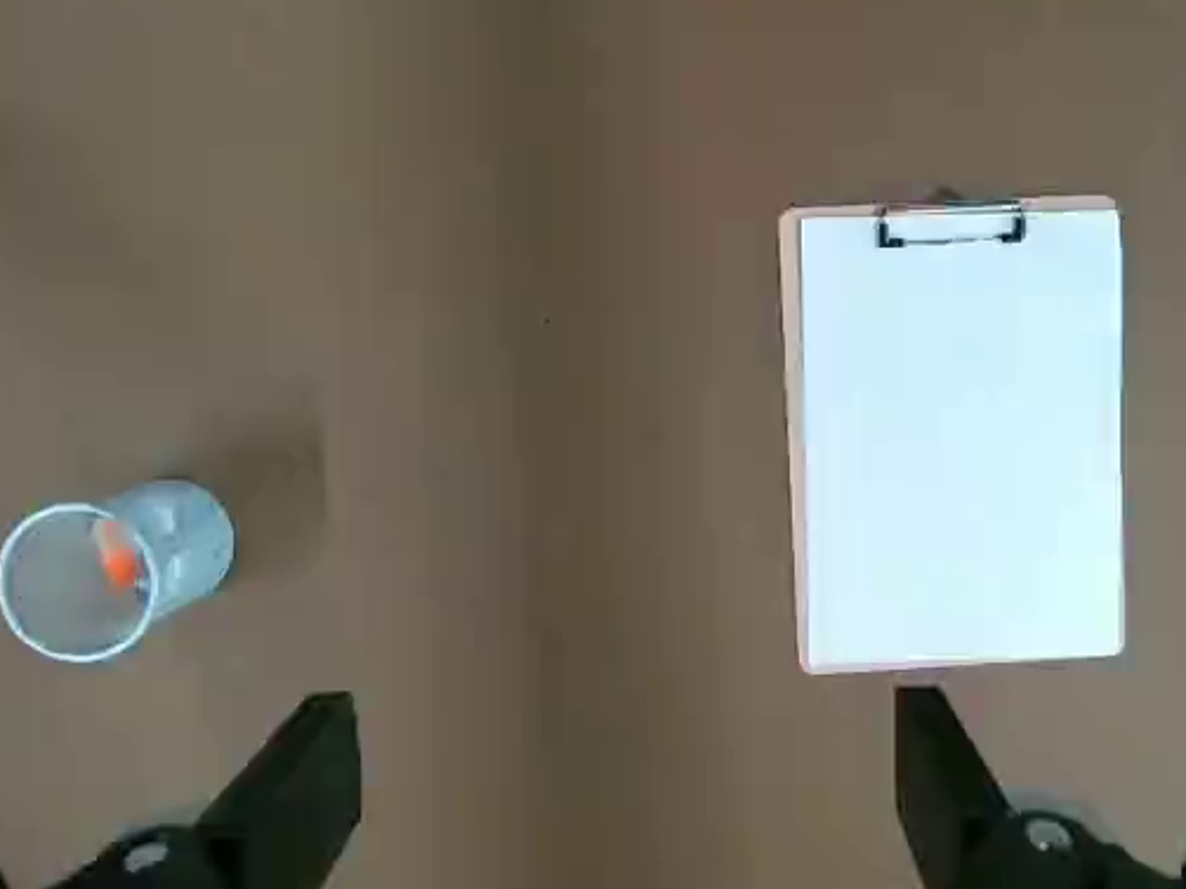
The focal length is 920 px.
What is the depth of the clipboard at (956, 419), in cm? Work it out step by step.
Physical size ≈ 31.4 cm
Endpoints: (948, 191), (966, 663)
Apparent size = sqrt((966 - 948)^2 + (663 - 191)^2) = 472 px
Depth = focal length * physical size / apparent size = 920 * 31.4 / 472 = 61.2 cm
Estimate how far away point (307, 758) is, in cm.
12.0
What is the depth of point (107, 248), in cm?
59.0
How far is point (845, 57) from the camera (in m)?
0.59
